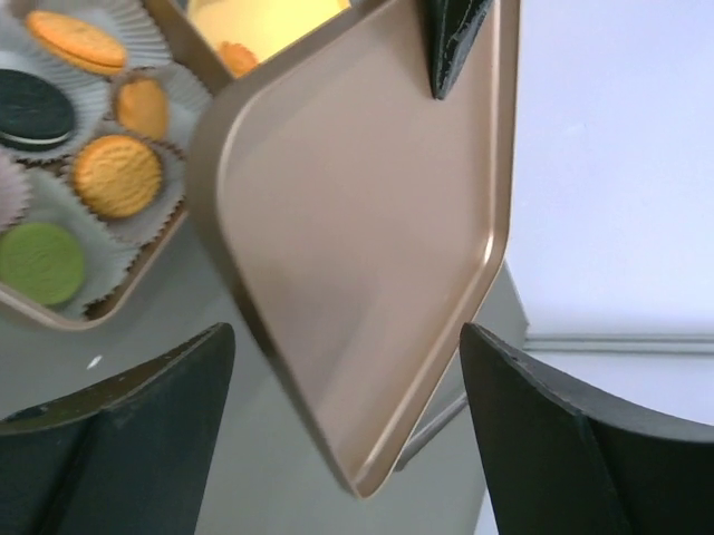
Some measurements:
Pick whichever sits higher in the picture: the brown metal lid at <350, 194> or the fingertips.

the brown metal lid at <350, 194>

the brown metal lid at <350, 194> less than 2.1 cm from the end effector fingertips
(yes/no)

no

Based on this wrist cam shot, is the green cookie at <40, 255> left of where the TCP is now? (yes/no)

yes

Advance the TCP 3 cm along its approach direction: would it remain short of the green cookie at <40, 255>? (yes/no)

yes

